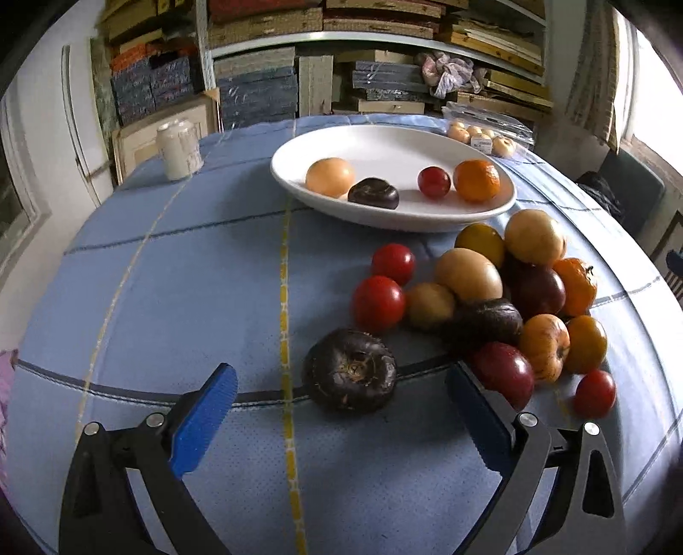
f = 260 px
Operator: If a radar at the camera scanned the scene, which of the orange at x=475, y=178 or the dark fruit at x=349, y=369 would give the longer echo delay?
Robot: The orange
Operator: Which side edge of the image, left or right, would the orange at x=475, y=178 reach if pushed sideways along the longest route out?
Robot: Left
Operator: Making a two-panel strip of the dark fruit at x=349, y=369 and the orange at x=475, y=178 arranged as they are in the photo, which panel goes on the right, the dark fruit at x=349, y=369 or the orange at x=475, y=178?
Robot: The orange
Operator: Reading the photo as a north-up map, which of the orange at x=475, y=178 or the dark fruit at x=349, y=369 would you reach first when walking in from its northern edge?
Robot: The orange
